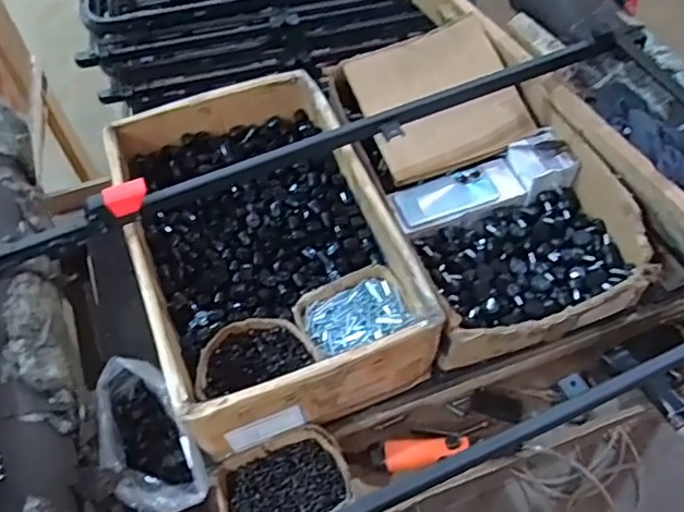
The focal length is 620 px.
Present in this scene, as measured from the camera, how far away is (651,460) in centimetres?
152.7

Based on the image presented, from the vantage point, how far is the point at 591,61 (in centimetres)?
108.7

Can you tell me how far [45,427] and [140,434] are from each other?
0.169 metres

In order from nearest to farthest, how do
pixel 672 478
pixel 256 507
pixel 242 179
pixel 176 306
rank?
1. pixel 256 507
2. pixel 176 306
3. pixel 242 179
4. pixel 672 478

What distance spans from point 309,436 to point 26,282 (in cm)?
42.7

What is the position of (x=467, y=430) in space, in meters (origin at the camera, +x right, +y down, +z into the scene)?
(0.184, 0.257, 0.907)

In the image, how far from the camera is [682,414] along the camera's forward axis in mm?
829

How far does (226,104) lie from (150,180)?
19.4cm

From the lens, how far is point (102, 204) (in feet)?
2.634

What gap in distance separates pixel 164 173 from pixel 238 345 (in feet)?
1.089

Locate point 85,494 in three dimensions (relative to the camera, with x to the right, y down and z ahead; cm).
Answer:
(-30.7, 28.6, 73.5)

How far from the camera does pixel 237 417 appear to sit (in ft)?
2.380

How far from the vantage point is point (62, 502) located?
0.700 m

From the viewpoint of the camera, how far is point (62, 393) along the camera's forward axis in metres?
0.749

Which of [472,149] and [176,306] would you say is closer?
[176,306]

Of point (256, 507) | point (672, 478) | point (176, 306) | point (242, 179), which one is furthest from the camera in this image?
point (672, 478)

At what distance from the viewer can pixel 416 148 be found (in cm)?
101.6

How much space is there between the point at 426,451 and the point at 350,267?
287mm

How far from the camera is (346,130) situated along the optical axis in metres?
0.988

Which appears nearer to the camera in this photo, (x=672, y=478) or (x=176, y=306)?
(x=176, y=306)

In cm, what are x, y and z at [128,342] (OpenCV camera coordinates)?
(-34.4, 14.0, 98.8)

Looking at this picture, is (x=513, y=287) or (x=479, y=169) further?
(x=479, y=169)

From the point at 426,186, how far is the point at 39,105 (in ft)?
2.930
